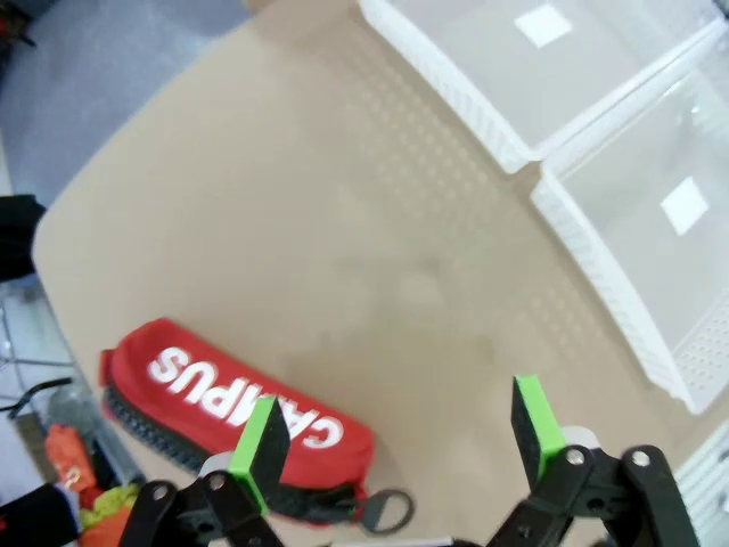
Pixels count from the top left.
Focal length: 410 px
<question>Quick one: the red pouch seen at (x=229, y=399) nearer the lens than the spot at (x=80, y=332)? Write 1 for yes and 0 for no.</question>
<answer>1</answer>
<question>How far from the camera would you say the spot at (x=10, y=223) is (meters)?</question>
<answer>Roughly 1.039 m from the viewpoint.</answer>
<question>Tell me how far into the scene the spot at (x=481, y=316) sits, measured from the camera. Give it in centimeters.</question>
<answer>Its depth is about 30.8 cm.</answer>
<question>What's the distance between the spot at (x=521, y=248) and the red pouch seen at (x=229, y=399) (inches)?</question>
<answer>My estimate is 9.8 in.</answer>
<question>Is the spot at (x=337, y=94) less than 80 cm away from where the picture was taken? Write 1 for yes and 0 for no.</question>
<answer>1</answer>
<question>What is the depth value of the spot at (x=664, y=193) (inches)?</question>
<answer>11.4 in from the camera.</answer>
